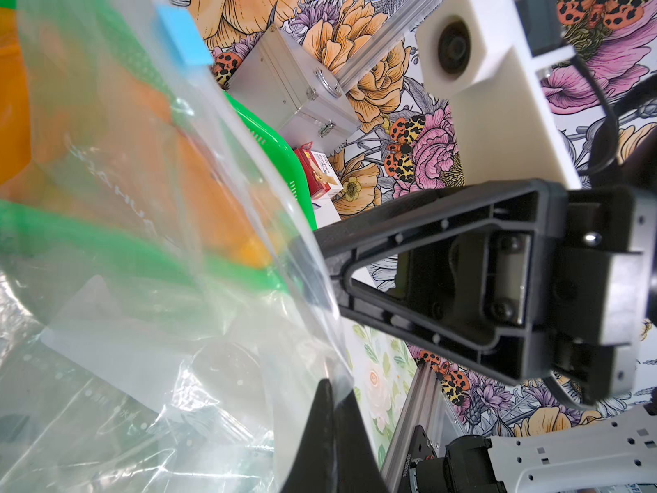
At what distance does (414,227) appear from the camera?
104mm

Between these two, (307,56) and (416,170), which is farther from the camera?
(416,170)

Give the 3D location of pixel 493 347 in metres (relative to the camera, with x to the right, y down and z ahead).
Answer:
(0.066, 0.037, 0.109)

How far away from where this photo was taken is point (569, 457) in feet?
1.090

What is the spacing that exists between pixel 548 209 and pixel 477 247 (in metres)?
0.027

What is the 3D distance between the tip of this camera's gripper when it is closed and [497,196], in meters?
0.088

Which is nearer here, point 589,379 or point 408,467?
point 589,379

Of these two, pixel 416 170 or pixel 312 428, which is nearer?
pixel 312 428

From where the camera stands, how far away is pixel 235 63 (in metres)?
0.547

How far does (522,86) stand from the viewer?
4.08 inches

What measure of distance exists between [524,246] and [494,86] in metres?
0.065

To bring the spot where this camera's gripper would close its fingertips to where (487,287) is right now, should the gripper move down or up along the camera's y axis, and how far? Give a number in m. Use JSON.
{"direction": "up", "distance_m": 0.033}

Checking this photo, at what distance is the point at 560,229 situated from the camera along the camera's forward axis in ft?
0.329

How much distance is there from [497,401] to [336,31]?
35.89 inches

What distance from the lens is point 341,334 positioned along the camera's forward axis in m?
0.093

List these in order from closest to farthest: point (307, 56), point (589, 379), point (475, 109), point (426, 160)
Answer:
point (589, 379) < point (475, 109) < point (307, 56) < point (426, 160)

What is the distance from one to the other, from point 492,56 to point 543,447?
455mm

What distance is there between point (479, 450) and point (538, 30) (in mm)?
485

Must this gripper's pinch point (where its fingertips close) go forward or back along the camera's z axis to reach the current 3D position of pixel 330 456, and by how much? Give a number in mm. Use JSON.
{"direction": "back", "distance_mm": 31}

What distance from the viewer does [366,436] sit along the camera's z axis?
0.070 metres

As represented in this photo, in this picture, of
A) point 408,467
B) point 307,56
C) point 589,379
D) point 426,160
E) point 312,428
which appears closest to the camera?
point 312,428

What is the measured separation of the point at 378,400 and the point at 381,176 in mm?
503

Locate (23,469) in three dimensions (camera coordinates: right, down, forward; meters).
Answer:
(-0.181, 0.125, 0.175)

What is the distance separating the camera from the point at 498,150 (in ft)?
0.405

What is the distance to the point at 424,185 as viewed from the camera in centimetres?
69.6

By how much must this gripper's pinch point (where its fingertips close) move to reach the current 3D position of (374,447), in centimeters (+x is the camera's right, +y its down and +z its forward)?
(7.0, 24.9, 34.7)

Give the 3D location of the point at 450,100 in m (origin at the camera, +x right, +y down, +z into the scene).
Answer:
(0.059, -0.067, 0.131)
